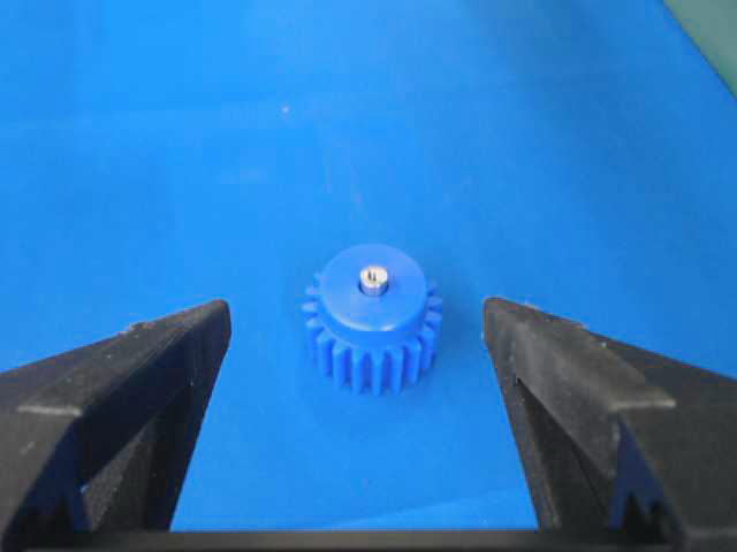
lens-to-point at (367, 121) distance	0.469 m.
lens-to-shaft located at (374, 277) distance	0.329 m.
lens-to-point at (409, 482) distance	0.320 m.
